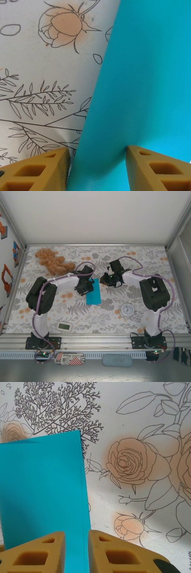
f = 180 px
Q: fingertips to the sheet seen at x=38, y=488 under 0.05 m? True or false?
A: False.
